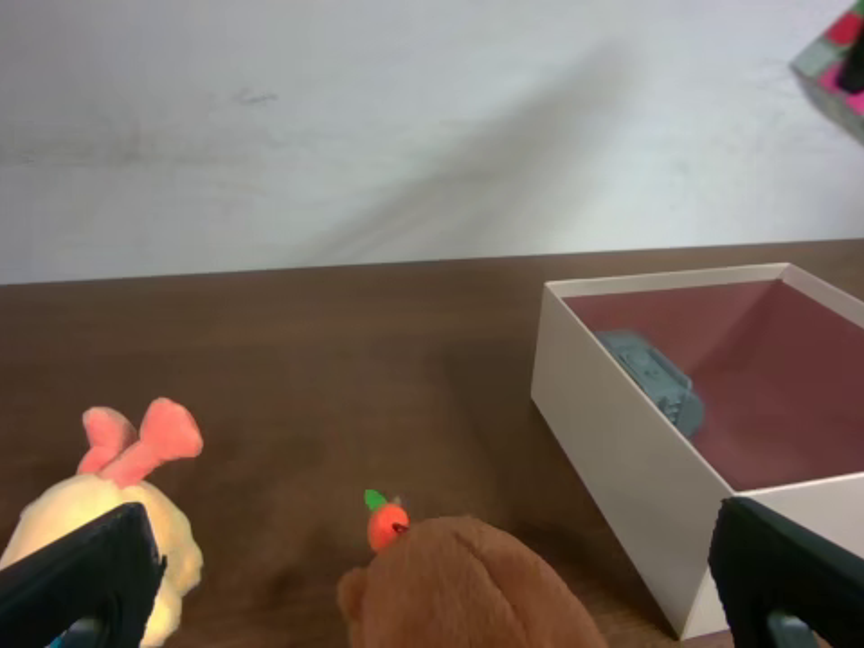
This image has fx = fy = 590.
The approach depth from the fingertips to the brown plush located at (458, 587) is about 6.1 cm.
